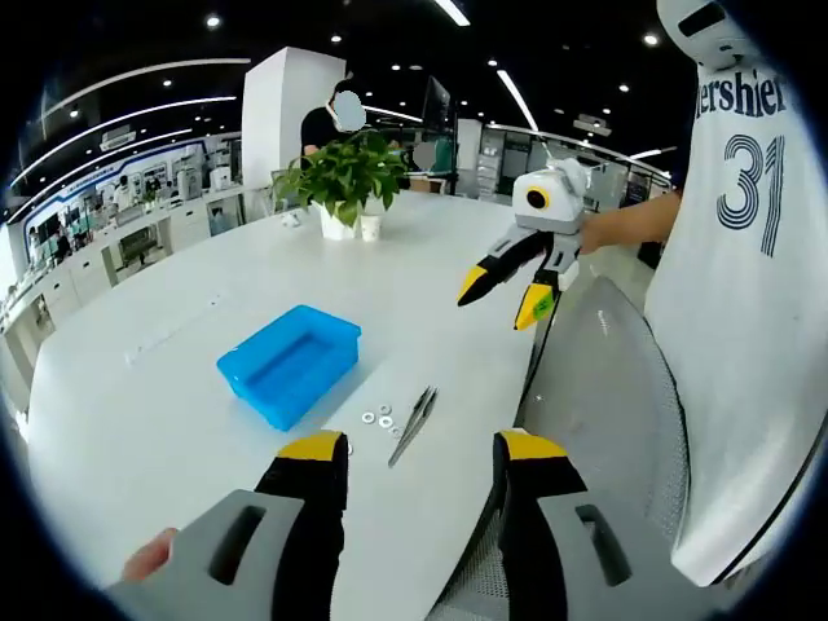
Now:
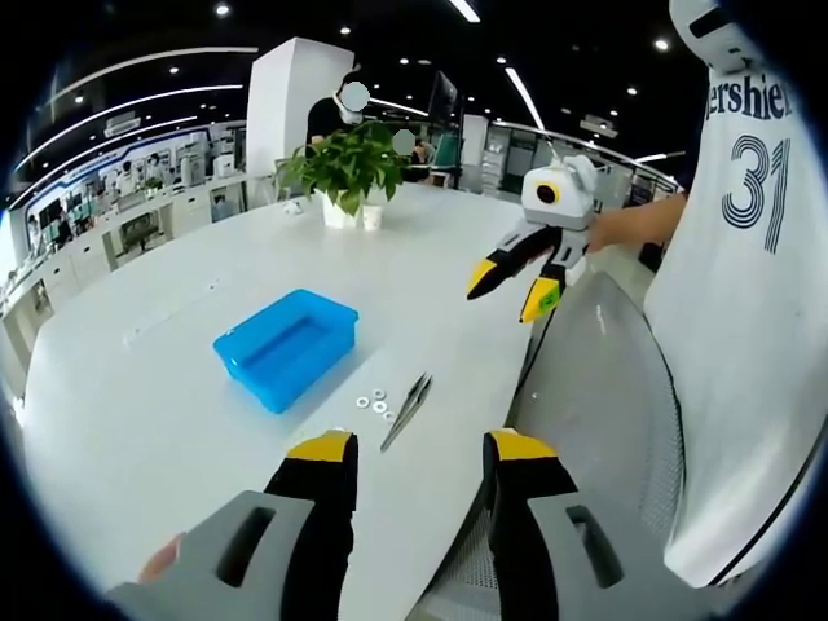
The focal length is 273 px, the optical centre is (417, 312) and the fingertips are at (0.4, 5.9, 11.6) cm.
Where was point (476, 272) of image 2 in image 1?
[467, 278]
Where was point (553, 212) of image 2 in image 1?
[543, 217]
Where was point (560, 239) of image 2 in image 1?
[552, 244]
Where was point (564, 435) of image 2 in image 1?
[571, 442]
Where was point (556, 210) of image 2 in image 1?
[547, 215]
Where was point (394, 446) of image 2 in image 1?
[401, 461]
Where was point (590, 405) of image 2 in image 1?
[595, 410]
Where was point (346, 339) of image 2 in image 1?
[349, 354]
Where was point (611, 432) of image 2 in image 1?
[617, 436]
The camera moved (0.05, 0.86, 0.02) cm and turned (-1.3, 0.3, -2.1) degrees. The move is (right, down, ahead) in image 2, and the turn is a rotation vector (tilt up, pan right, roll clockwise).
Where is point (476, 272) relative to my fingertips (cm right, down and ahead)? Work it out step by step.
Same point in image 1: (467, 278)
Lens distortion: small
With the camera's turn undone = (467, 278) rotated by (1.3, -0.3, 2.1) degrees = (467, 274)
Shift in x = 467 - 476 = -9 px, too small to triangulate
Depth by eye ≈ 27.8 cm
Right of the camera ≈ 6.2 cm
Down from the camera ≈ -4.2 cm
From the fingertips = (right, down, depth) - fingertips = (6.2, -4.2, 27.8) - (0.4, 5.9, 11.6) = (5.8, -10.1, 16.2) cm
Between the fingers? no
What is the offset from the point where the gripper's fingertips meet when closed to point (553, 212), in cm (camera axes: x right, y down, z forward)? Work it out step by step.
Same point in image 1: (543, 217)
Lens distortion: too large to triangulate
Depth by eye ≈ 25.7 cm
Right of the camera ≈ 14.7 cm
Down from the camera ≈ -10.8 cm
From the fingertips = (right, down, depth) - fingertips = (14.7, -10.8, 25.7) - (0.4, 5.9, 11.6) = (14.3, -16.7, 14.1) cm
Between the fingers? no
